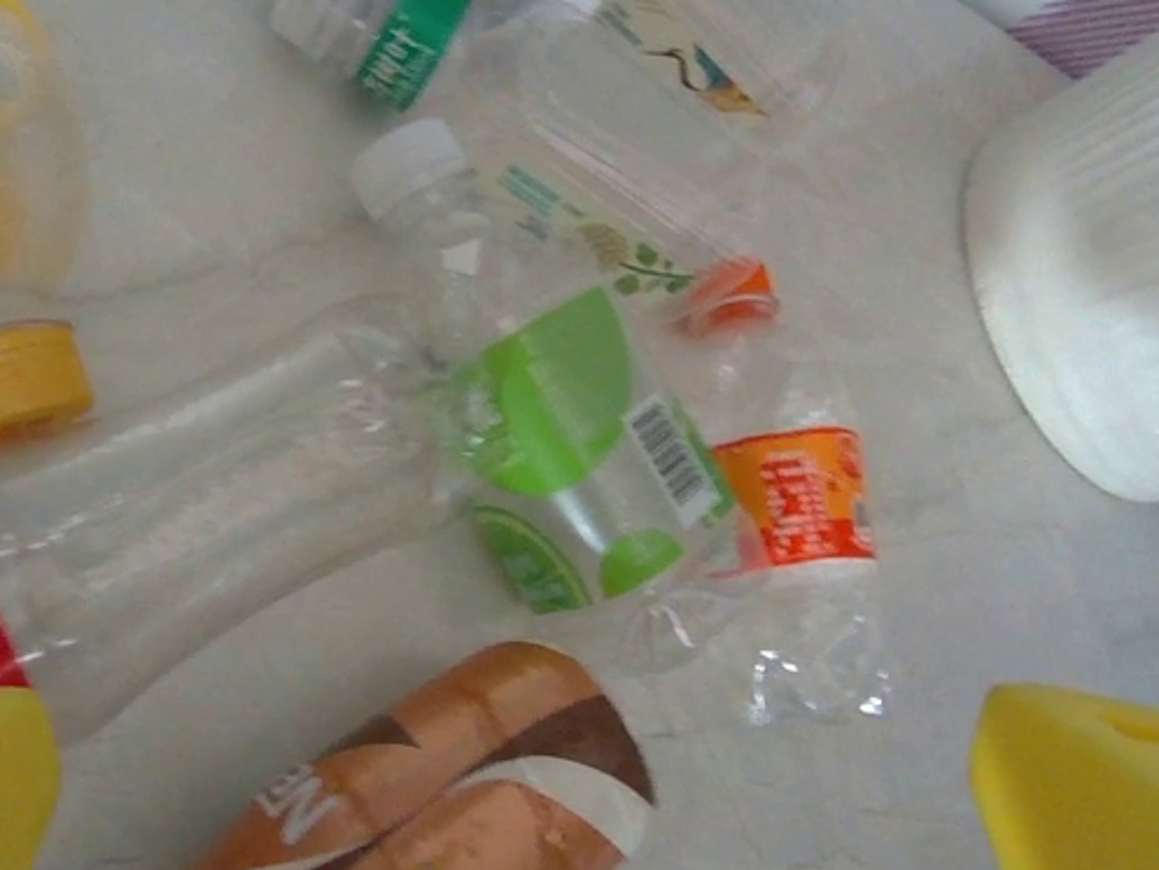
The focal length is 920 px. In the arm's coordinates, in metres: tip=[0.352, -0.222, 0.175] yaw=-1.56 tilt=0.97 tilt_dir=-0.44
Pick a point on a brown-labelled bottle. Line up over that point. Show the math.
Brown-labelled bottle: at (437, 810)
Spot straight below the gripper: (156, 746)
Offset right in the image ≈ 0.043 m
Offset up in the image ≈ -0.012 m
Image right, in the arm's axes = (cos(yaw), sin(yaw)) = (cos(-1.56), sin(-1.56)) = (0.011, -1.000)
Image up, in the arm's axes = (-sin(yaw), cos(yaw)) = (1.000, 0.011)
Move = offset right × image right + offset up × image up = 0.043 × (0.011, -1.000) + (-0.012) × (1.000, 0.011) = (-0.012, -0.043) m
Target = tip + move = (0.352, -0.222) + (-0.012, -0.043) = (0.340, -0.265) m
Length of the move = √((-0.012)² + (-0.043)²) = 0.045 m
Lined up already (within 0.02 m)? 0.045 ≥ 0.02, so no
